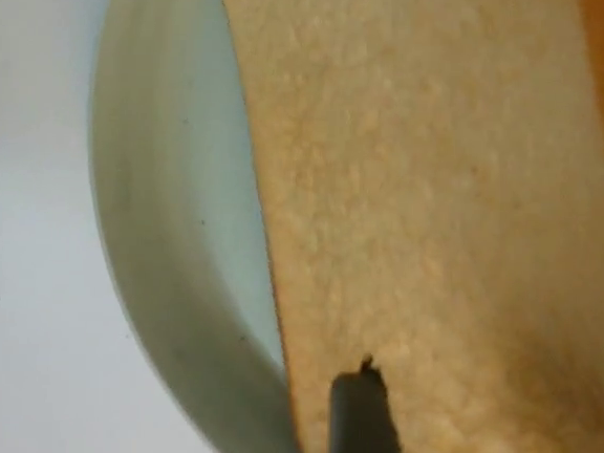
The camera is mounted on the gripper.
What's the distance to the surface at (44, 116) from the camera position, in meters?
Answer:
0.262 m.
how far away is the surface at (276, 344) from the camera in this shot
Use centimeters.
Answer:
22.9 cm.
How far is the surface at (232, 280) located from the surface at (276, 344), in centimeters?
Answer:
1.9 cm.
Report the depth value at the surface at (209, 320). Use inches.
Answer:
9.2 in.
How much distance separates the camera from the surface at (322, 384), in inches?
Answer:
7.3 in.
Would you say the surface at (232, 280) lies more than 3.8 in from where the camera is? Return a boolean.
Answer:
True
